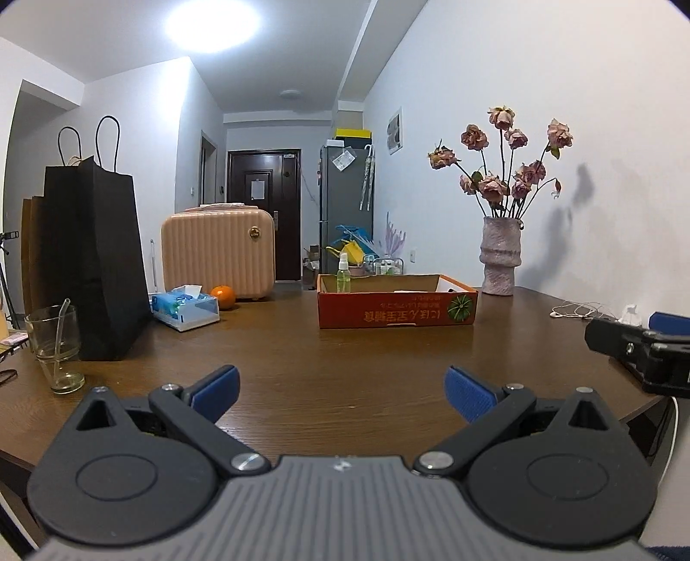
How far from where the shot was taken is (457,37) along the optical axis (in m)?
1.28

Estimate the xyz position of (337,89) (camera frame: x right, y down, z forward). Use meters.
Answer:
(-0.085, -2.580, 3.648)

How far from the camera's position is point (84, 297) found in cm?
38.4

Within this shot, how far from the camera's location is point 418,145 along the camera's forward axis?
6.824 ft

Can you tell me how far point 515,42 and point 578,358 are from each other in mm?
1216

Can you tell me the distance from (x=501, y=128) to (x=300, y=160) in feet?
15.06

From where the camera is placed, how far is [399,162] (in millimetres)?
2501

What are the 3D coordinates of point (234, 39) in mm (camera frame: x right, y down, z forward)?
(-1024, -2322, 2231)

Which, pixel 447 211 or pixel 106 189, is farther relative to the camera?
pixel 447 211

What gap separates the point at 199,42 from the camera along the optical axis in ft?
6.99

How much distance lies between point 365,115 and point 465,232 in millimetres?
2796

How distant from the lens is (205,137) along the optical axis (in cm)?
342.8

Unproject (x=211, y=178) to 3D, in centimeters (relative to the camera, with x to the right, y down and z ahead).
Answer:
(-184.7, -151.7, 405.3)

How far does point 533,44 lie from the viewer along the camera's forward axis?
778 millimetres

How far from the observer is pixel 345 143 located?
3.33 metres

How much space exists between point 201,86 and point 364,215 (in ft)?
8.19

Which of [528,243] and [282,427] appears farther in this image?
[528,243]

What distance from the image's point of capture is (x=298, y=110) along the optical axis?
439.7 centimetres

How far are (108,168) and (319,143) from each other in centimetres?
333.3

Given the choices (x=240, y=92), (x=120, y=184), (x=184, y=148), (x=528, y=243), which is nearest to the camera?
(x=120, y=184)

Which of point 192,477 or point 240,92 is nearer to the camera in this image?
point 192,477

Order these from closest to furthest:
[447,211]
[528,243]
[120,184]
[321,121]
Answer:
[120,184] < [528,243] < [447,211] < [321,121]

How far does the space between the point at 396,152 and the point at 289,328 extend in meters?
2.36
